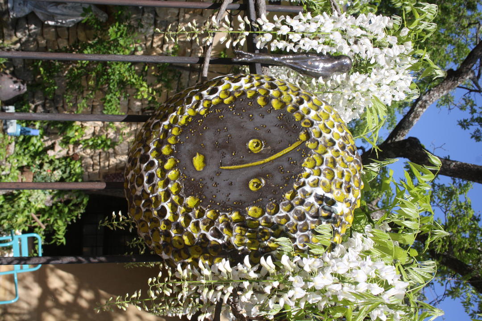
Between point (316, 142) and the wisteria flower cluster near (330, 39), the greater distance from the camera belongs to the wisteria flower cluster near (330, 39).
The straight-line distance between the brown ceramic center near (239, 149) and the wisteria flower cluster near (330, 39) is 30 centimeters.
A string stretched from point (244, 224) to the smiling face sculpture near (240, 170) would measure 8 centimeters.
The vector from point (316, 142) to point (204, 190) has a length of 18 centimeters.
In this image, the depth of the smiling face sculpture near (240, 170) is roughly 82 centimeters.
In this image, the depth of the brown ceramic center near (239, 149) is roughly 82 centimeters.
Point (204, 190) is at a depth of 81 centimeters.
